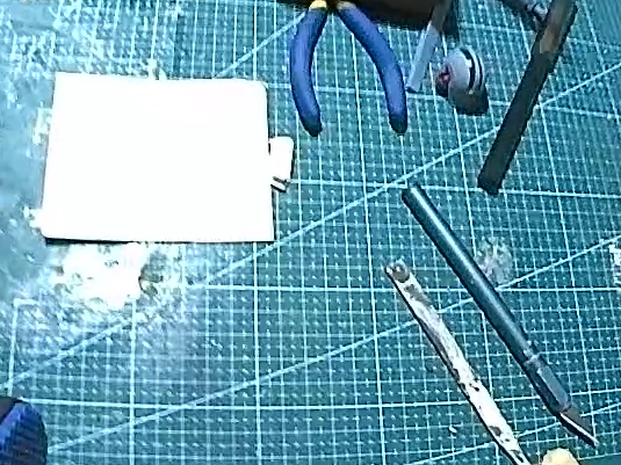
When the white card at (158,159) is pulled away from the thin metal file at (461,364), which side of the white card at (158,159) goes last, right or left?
right

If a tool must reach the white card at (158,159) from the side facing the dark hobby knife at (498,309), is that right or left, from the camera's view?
right

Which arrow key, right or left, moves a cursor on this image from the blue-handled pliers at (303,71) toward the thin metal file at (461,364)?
right

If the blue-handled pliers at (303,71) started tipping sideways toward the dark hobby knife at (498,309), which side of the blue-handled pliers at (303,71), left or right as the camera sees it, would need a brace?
right

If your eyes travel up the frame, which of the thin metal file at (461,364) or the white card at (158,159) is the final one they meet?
the white card

